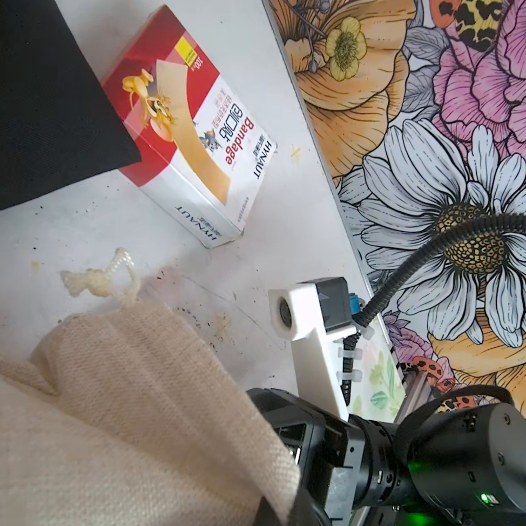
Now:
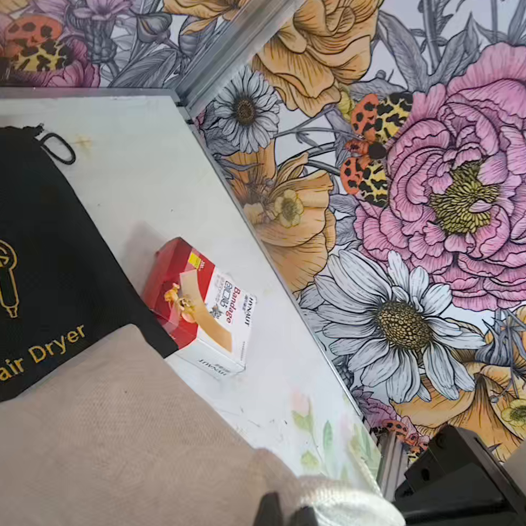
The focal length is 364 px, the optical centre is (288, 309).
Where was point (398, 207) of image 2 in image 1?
[509, 53]
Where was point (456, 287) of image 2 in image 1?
out of view
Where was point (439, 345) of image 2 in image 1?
[513, 274]
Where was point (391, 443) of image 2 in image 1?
[419, 384]
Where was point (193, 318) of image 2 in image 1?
[170, 135]
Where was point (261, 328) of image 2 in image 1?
[280, 199]
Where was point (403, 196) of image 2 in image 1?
[521, 33]
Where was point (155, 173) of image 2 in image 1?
out of view
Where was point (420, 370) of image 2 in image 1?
[478, 303]
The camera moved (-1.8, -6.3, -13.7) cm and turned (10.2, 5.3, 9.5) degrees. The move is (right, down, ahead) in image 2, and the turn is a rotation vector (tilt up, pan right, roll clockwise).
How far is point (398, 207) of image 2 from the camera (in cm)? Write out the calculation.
Match in image 1: (509, 53)
Lens distortion: small, but non-square pixels can throw off triangulation
Depth ≈ 59.7 cm
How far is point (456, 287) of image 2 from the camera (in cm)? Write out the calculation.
Match in image 1: out of view, so can't triangulate
Depth ≈ 61.3 cm
